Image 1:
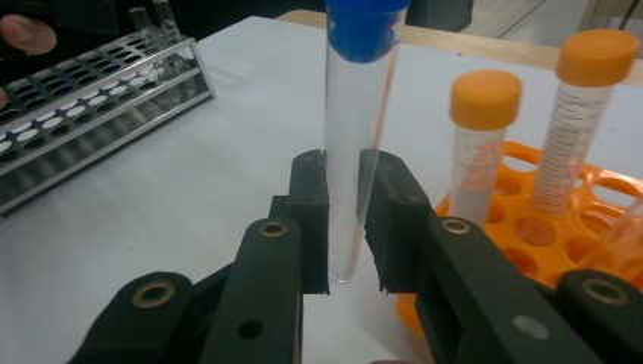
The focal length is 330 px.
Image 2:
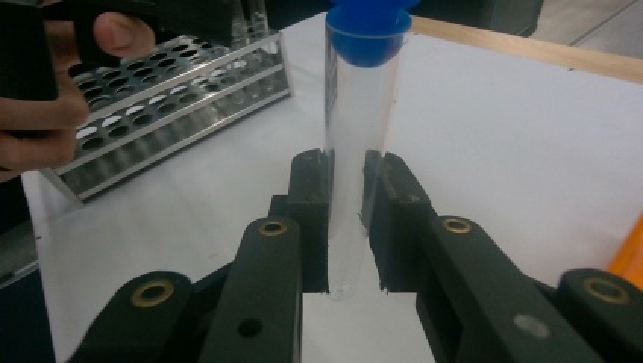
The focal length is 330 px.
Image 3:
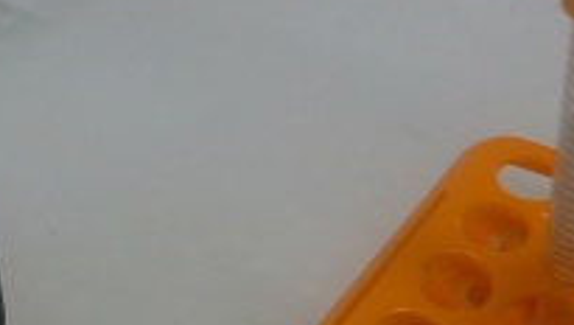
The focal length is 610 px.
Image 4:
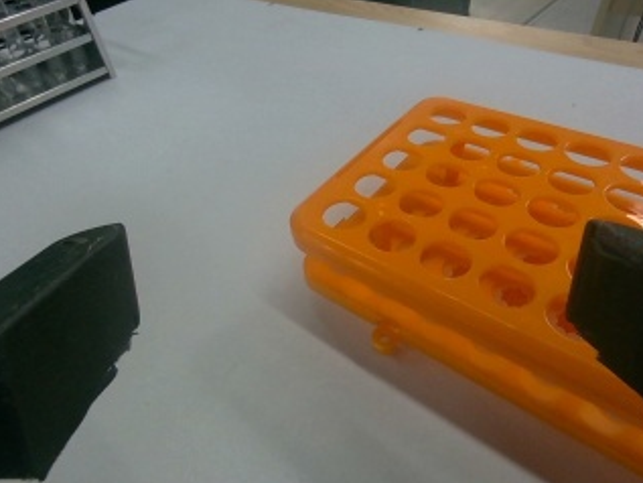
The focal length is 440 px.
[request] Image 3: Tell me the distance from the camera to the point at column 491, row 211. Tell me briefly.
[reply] 17.2 cm or so.
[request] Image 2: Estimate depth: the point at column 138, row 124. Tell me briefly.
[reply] Approximately 31.3 cm.
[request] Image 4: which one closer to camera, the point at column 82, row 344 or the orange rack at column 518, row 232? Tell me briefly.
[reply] That's the point at column 82, row 344.
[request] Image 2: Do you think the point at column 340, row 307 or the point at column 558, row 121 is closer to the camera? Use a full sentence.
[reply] It looks like the point at column 340, row 307 is nearer.
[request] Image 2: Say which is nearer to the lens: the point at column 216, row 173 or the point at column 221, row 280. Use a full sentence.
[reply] The point at column 221, row 280 is closer to the camera.
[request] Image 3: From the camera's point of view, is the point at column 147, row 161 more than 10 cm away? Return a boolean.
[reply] true
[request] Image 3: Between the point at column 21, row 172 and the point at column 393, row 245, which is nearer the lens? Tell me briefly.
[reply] The point at column 393, row 245 is nearer.
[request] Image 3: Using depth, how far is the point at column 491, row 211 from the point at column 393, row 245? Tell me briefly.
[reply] That's roughly 3.1 cm.
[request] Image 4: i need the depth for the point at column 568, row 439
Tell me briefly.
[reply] I'd estimate 15.6 cm.
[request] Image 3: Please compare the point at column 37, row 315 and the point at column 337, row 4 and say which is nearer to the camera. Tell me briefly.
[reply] The point at column 37, row 315 is the nearer one.
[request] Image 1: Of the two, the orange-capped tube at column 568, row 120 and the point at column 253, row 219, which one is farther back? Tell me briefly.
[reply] The point at column 253, row 219.
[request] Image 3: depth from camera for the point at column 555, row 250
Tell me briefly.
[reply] Roughly 14.8 cm from the viewpoint.
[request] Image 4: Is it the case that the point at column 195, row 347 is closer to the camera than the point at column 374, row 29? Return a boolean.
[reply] true
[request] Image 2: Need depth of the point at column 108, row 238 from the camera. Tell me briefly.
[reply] Roughly 25.9 cm.
